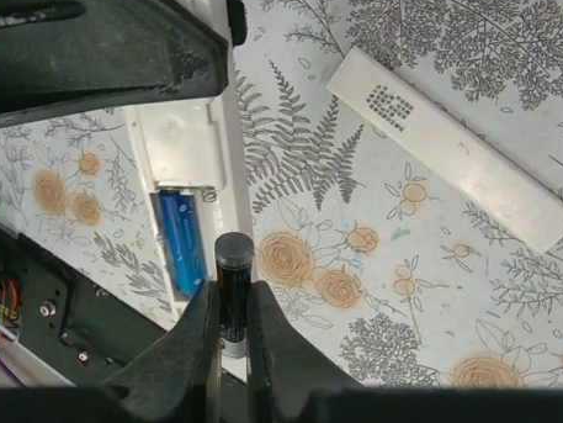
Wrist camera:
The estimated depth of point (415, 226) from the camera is 32.3 centimetres.
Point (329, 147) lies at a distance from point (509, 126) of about 9.8 centimetres.
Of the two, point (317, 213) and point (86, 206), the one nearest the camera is point (317, 213).
